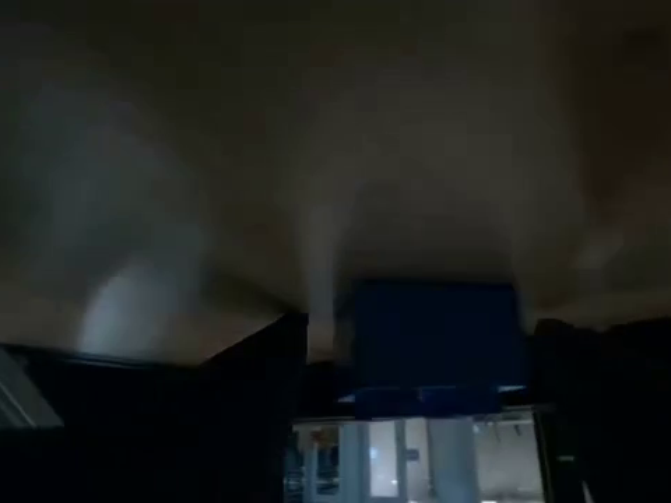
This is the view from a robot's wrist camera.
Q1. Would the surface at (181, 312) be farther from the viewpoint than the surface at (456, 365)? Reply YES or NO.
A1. YES

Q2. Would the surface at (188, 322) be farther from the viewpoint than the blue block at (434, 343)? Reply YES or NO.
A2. YES

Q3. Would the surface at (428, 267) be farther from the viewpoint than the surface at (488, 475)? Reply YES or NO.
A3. NO

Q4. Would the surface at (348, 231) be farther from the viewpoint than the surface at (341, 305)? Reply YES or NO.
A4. NO

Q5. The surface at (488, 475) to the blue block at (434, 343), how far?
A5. 395.7 cm

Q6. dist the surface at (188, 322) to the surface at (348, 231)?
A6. 6.8 cm

